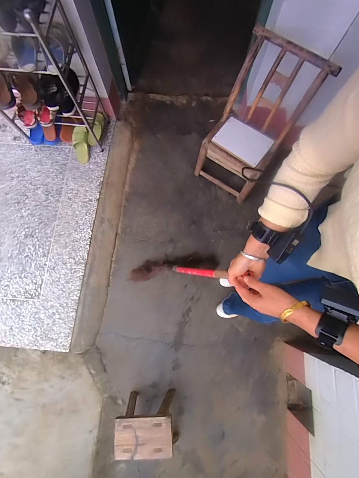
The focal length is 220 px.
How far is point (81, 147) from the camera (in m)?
1.333
